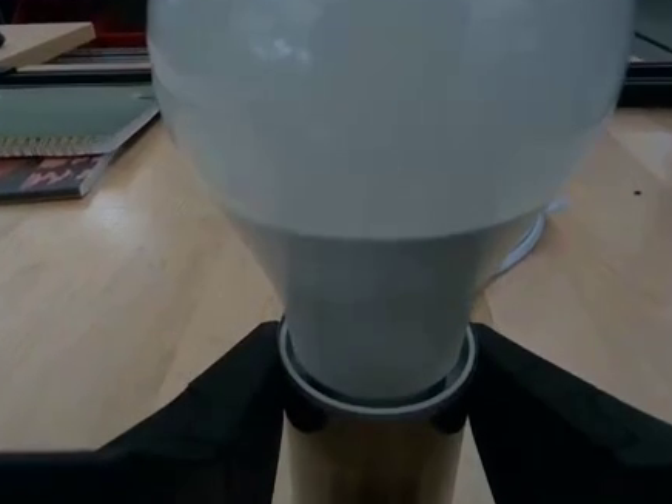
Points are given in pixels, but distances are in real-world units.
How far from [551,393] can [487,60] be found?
0.156 feet

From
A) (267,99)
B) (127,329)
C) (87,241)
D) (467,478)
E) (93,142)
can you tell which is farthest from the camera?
(93,142)

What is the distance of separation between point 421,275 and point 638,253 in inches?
9.36

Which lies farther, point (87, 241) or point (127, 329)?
point (87, 241)

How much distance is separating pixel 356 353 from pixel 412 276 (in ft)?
0.060

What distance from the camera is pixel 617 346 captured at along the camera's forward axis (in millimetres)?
203

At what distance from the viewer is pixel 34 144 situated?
0.362 meters

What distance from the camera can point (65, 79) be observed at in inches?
20.18

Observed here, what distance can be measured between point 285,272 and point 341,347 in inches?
0.61

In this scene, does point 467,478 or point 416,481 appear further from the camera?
point 467,478

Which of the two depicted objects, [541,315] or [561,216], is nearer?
[541,315]

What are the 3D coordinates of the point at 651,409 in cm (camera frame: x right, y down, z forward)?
(11.2, 5.6, 17.7)

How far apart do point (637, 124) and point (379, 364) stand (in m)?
0.413

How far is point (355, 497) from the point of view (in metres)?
0.093

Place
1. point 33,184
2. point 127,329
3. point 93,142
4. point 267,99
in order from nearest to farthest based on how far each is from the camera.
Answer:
point 267,99, point 127,329, point 33,184, point 93,142

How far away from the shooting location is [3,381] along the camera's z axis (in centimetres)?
19.2

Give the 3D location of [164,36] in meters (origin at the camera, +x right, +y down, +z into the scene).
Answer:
(-0.021, -0.026, 0.060)

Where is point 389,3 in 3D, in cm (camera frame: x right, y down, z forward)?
(0.5, -2.5, 5.0)

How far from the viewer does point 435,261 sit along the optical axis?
0.206 feet

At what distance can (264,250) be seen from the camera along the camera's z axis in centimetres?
6.9

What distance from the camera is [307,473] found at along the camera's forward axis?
9.7 cm

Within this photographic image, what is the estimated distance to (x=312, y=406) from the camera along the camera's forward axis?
85 mm

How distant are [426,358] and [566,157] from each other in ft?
0.118
